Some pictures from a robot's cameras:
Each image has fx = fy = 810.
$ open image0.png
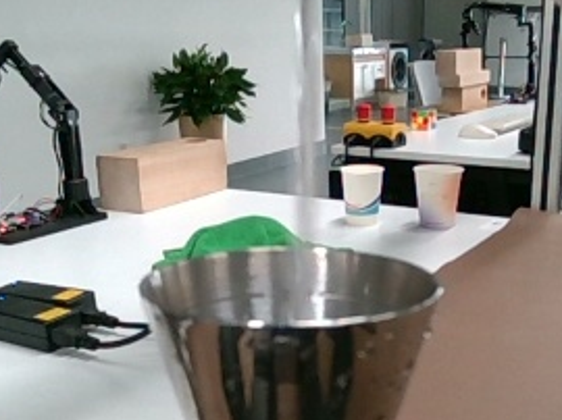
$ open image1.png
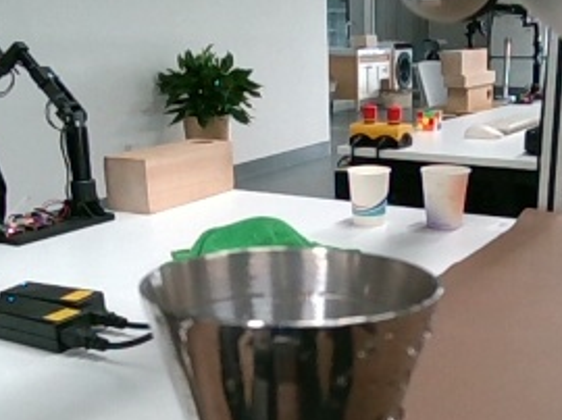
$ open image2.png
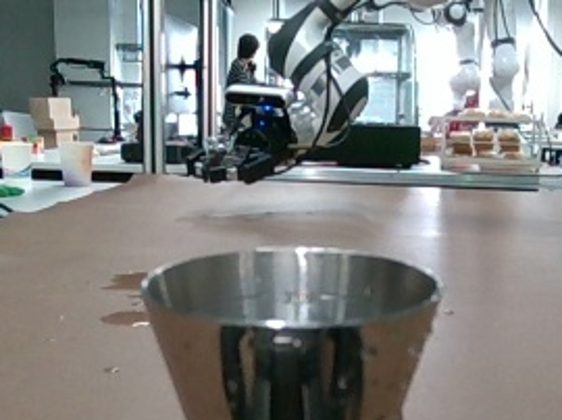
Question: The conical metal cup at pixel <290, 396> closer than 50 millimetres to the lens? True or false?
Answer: false

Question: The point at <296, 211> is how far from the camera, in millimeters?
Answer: 1277

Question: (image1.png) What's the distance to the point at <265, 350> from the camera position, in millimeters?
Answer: 107

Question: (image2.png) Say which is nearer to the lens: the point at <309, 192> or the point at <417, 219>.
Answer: point at <417, 219>

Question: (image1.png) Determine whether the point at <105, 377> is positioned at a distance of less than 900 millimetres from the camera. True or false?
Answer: true

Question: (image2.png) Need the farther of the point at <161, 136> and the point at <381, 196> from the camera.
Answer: point at <161, 136>

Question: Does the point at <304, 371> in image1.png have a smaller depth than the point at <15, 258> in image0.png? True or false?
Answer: true

